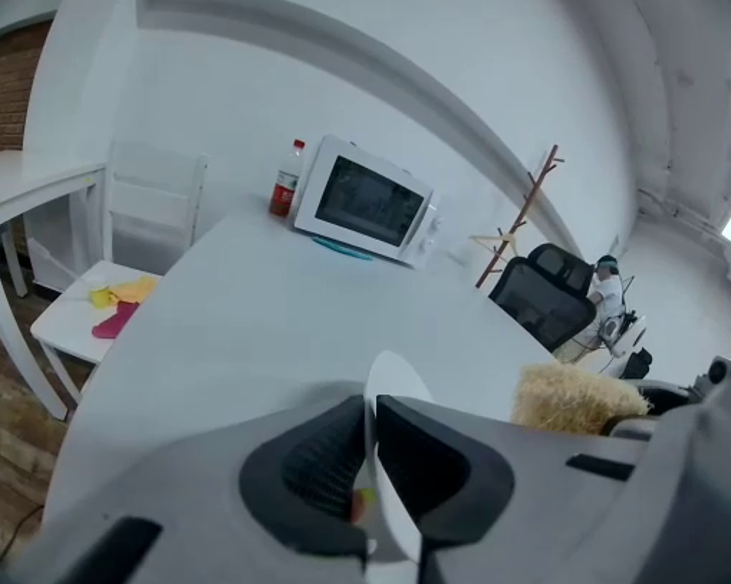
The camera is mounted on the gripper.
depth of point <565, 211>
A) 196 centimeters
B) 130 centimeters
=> B)
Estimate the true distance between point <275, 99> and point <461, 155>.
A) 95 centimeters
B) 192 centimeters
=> A)
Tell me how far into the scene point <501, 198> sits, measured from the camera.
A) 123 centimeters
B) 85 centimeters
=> A)
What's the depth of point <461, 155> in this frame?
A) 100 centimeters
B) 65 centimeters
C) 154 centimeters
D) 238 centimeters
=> A)
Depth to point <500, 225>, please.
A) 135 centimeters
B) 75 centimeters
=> A)
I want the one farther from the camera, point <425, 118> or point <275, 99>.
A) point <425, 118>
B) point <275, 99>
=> A)
